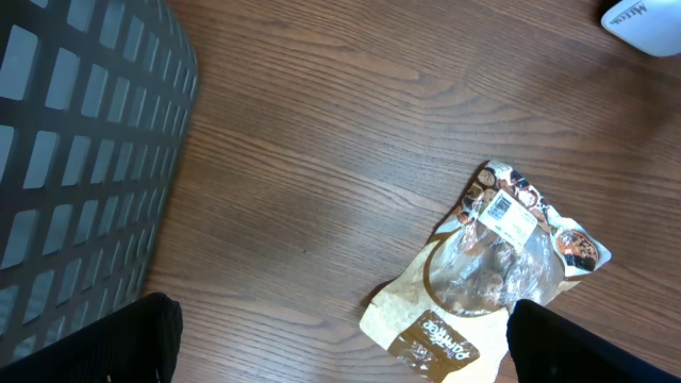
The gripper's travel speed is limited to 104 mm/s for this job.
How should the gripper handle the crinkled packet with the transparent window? It should grasp the packet gently by a raised fold or edge, as the thin, flexible film may crumple or slip.
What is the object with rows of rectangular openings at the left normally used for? Holding and carrying items
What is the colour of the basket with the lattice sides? The basket is dark grey.
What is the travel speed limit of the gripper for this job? The travel speed limit of the gripper is 104 mm/s.
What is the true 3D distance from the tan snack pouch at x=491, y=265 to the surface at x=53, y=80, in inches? 14.2 inches
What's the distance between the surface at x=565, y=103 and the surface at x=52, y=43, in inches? 17.1 inches
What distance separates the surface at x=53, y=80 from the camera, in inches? 5.9 inches
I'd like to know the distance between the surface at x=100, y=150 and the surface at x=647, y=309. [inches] 21.6 inches
